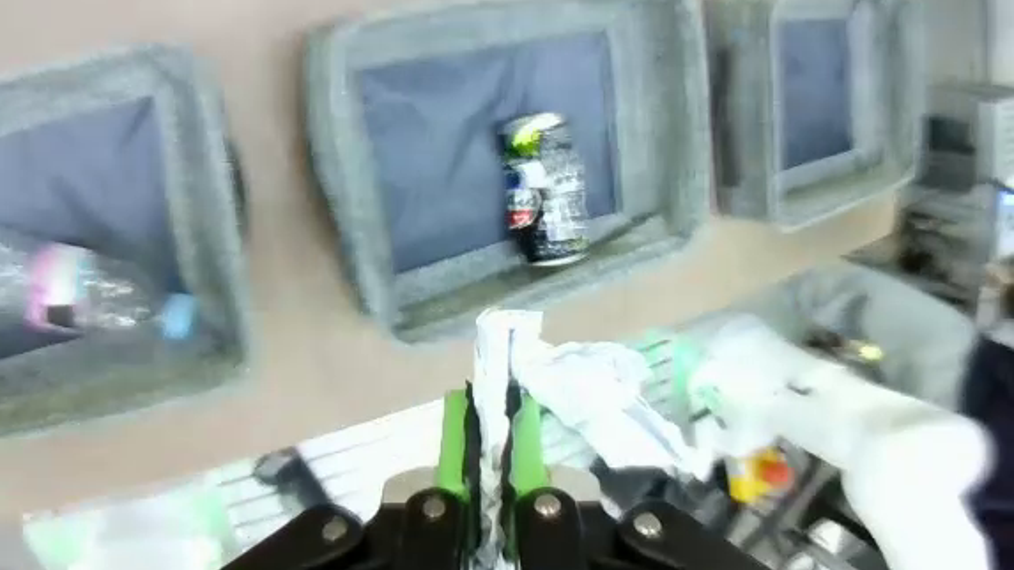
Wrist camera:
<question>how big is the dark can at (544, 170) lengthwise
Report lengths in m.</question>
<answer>Estimated 0.112 m.</answer>
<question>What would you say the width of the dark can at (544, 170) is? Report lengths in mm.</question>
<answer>roughly 60 mm</answer>
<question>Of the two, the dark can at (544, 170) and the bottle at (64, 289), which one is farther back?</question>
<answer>The dark can is more distant.</answer>
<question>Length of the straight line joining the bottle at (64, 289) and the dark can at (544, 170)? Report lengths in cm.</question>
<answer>Around 34.5 cm, point to point.</answer>
